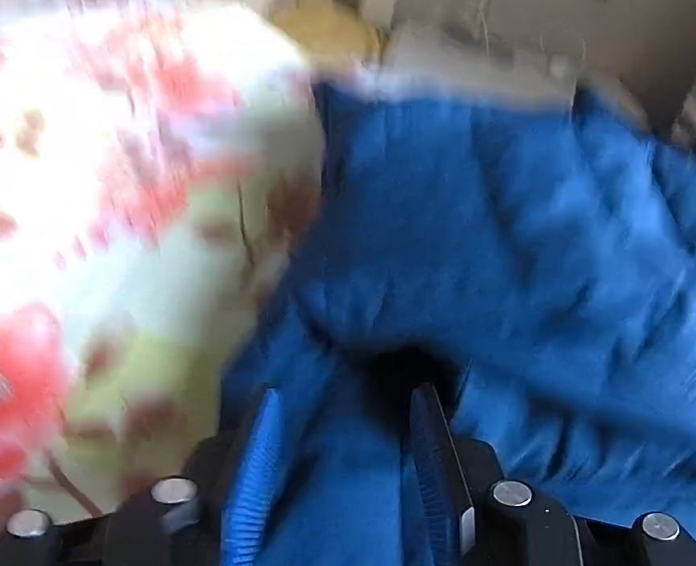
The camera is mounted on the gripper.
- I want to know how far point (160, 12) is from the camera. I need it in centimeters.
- approximately 29.3 centimeters
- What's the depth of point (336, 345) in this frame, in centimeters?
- approximately 14.6 centimeters
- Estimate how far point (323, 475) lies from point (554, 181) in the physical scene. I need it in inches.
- approximately 5.1 inches
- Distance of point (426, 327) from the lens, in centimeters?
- approximately 13.6 centimeters
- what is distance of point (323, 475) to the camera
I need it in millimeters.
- approximately 128 millimeters
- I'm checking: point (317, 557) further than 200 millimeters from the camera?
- no
